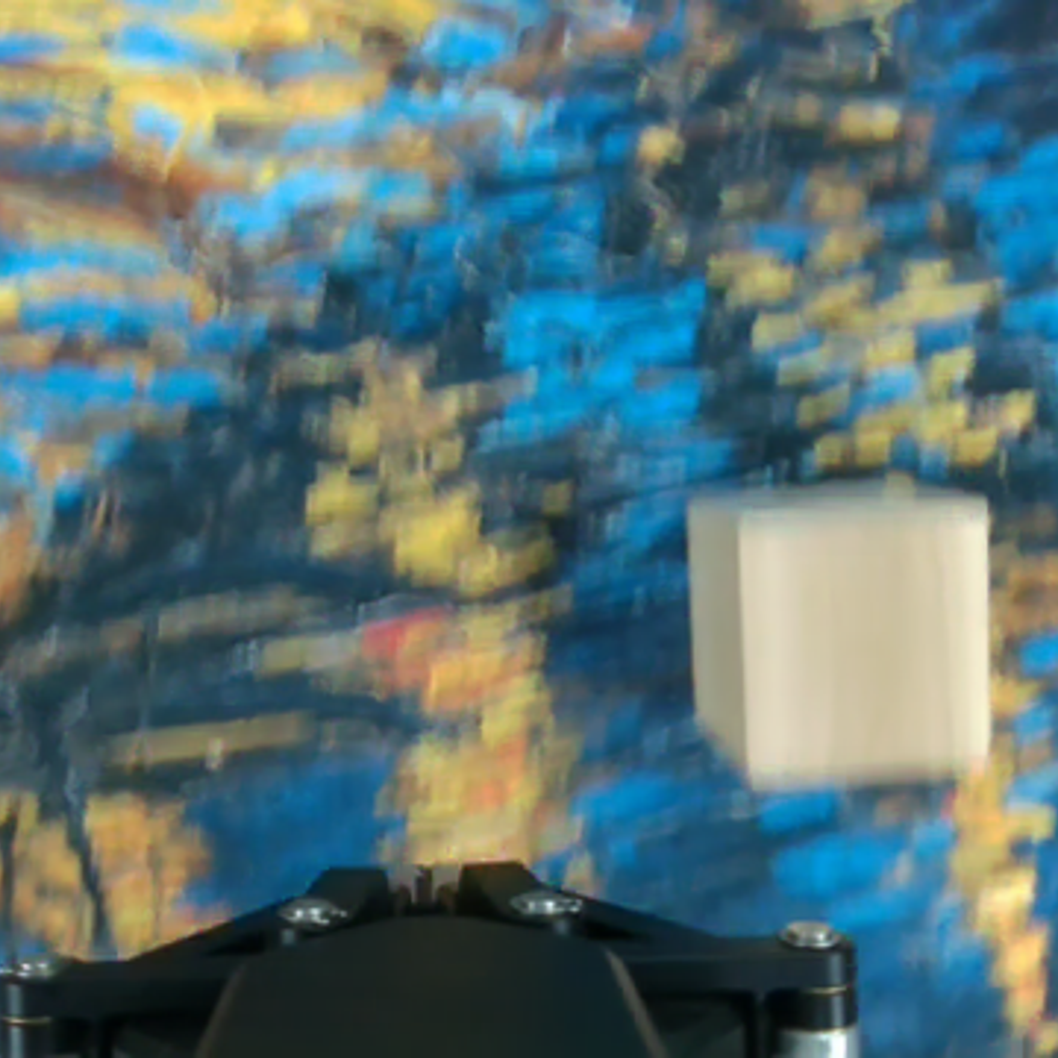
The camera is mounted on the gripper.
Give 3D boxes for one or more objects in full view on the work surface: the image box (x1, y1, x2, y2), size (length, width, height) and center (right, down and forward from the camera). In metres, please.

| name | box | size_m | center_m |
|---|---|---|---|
| white cube | [688, 485, 990, 791] | [0.069, 0.062, 0.059] | [0.075, 0.024, 0.351] |

